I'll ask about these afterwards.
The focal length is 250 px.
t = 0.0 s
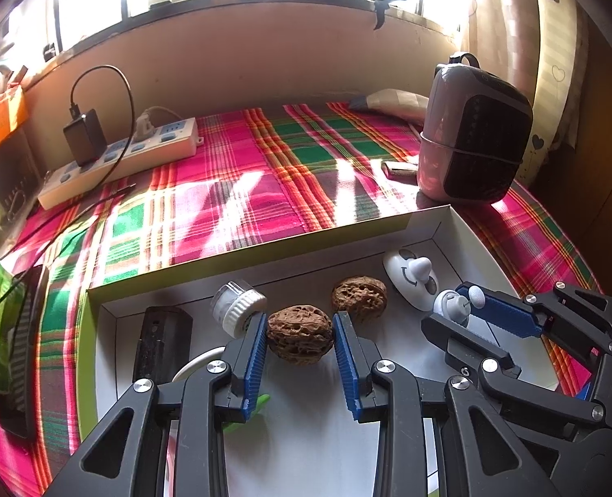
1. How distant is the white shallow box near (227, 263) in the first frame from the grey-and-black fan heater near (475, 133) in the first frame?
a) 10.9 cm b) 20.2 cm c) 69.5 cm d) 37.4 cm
b
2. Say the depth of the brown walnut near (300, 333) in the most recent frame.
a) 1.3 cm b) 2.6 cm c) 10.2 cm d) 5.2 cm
c
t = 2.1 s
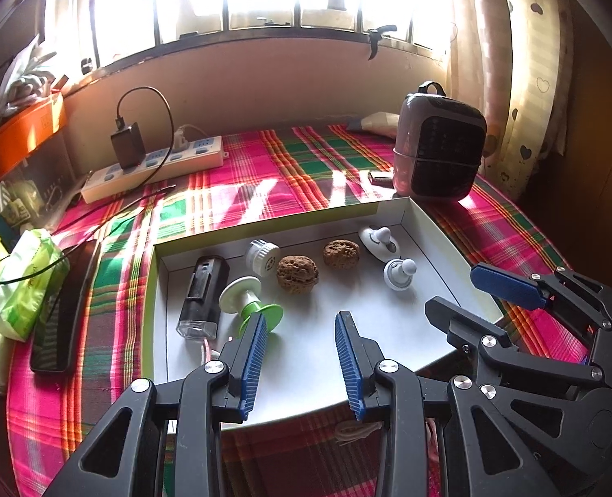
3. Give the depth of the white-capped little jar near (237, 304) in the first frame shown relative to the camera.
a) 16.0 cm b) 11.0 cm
b
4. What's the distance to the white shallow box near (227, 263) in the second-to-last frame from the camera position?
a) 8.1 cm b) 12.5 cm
b
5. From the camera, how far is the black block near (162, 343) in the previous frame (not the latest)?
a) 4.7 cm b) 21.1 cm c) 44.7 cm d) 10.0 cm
d
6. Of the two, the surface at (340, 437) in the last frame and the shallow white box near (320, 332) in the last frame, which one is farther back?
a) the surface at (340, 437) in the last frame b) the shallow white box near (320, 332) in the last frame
b
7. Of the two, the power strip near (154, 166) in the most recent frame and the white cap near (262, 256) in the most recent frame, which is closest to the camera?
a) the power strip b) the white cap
b
